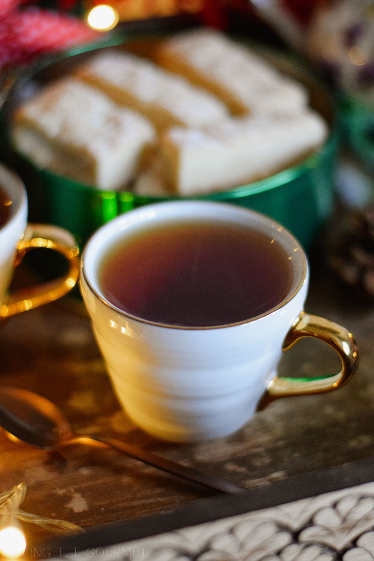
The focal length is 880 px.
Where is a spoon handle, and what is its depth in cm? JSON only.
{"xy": [169, 465], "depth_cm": 33.5}
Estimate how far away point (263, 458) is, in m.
0.348
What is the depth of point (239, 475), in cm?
34.1
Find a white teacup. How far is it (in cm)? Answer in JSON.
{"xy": [204, 356], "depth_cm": 31.1}
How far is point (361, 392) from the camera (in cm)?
37.6
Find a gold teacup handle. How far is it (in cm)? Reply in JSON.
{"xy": [331, 340], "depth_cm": 32.6}
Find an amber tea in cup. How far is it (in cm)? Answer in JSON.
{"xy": [195, 274], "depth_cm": 34.5}
